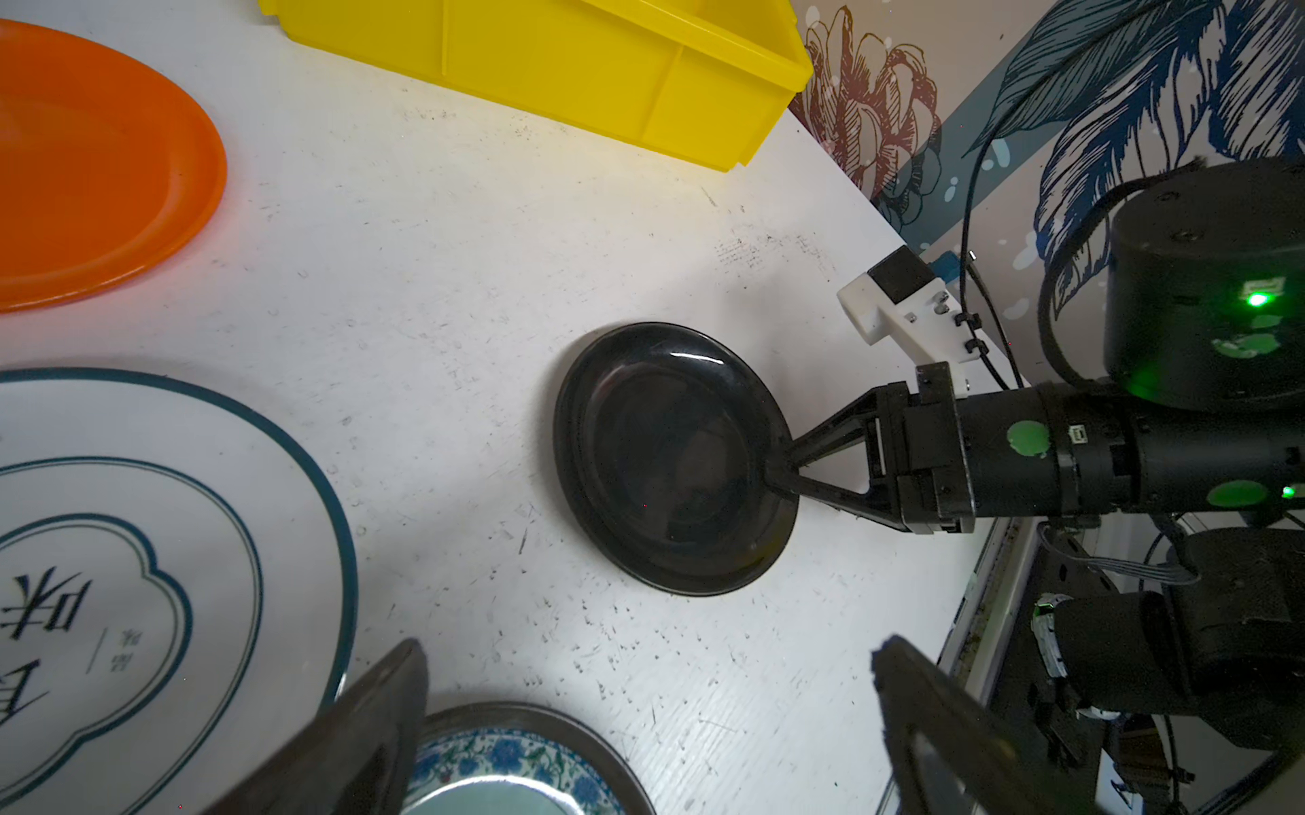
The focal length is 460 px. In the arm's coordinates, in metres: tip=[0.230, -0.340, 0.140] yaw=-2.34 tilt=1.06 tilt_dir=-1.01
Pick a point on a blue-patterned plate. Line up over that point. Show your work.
Blue-patterned plate: at (518, 759)
Going straight down, the gripper lands at: (530, 675)
Gap right in the picture ≈ -0.002 m
Gap up in the picture ≈ -0.027 m
Picture right, in the arm's axes = (cos(yaw), sin(yaw)) = (cos(-2.34), sin(-2.34)) = (-0.696, -0.718)
Picture up, in the arm's axes = (-sin(yaw), cos(yaw)) = (0.718, -0.696)
Move = gap right × picture right + gap up × picture up = -0.002 × (-0.696, -0.718) + (-0.027) × (0.718, -0.696) = (-0.018, 0.020) m
New position = tip + move = (0.230, -0.340) + (-0.018, 0.020) = (0.212, -0.320) m
Length of the move = √((-0.018)² + 0.020²) = 0.027 m
Already lined up (within 0.02 m)? 0.027 ≥ 0.02, so no
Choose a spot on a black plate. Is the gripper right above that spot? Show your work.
Black plate: at (668, 420)
Going straight down, the gripper lands at: (530, 675)
Gap right in the picture ≈ 0.064 m
Gap up in the picture ≈ 0.126 m
Picture right, in the arm's axes = (cos(yaw), sin(yaw)) = (cos(-2.34), sin(-2.34)) = (-0.696, -0.718)
Picture up, in the arm's axes = (-sin(yaw), cos(yaw)) = (0.718, -0.696)
Move = gap right × picture right + gap up × picture up = 0.064 × (-0.696, -0.718) + 0.126 × (0.718, -0.696) = (0.046, -0.134) m
New position = tip + move = (0.230, -0.340) + (0.046, -0.134) = (0.276, -0.474) m
Length of the move = √(0.046² + (-0.134)²) = 0.142 m
Lined up (within 0.02 m)? 0.142 ≥ 0.02, so no
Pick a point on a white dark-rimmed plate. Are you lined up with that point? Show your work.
White dark-rimmed plate: at (179, 572)
Going straight down, the gripper lands at: (530, 675)
Gap right in the picture ≈ -0.130 m
Gap up in the picture ≈ 0.028 m
Picture right, in the arm's axes = (cos(yaw), sin(yaw)) = (cos(-2.34), sin(-2.34)) = (-0.696, -0.718)
Picture up, in the arm's axes = (-sin(yaw), cos(yaw)) = (0.718, -0.696)
Move = gap right × picture right + gap up × picture up = -0.130 × (-0.696, -0.718) + 0.028 × (0.718, -0.696) = (0.111, 0.074) m
New position = tip + move = (0.230, -0.340) + (0.111, 0.074) = (0.341, -0.266) m
Length of the move = √(0.111² + 0.074²) = 0.133 m
Lined up (within 0.02 m)? 0.133 ≥ 0.02, so no
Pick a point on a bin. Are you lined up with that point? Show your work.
Bin: at (682, 77)
Going straight down, the gripper lands at: (530, 675)
Gap right in the picture ≈ 0.047 m
Gap up in the picture ≈ 0.351 m
Picture right, in the arm's axes = (cos(yaw), sin(yaw)) = (cos(-2.34), sin(-2.34)) = (-0.696, -0.718)
Picture up, in the arm's axes = (-sin(yaw), cos(yaw)) = (0.718, -0.696)
Move = gap right × picture right + gap up × picture up = 0.047 × (-0.696, -0.718) + 0.351 × (0.718, -0.696) = (0.219, -0.278) m
New position = tip + move = (0.230, -0.340) + (0.219, -0.278) = (0.449, -0.618) m
Length of the move = √(0.219² + (-0.278)²) = 0.354 m
Lined up (within 0.02 m)? 0.354 ≥ 0.02, so no
